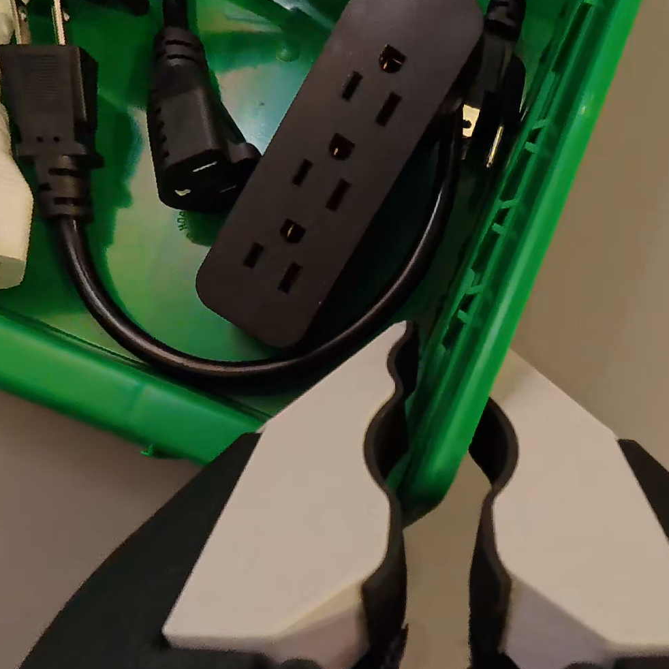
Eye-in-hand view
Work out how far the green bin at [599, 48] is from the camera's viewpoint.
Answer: 11.2 centimetres.
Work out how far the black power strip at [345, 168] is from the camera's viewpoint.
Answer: 17.3 centimetres.
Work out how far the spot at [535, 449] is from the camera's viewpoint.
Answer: 8.6 centimetres.
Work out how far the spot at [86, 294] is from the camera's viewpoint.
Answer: 19.3 centimetres.
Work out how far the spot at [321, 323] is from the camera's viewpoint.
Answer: 19.3 centimetres.
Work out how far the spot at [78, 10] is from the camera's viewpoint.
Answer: 23.6 centimetres.
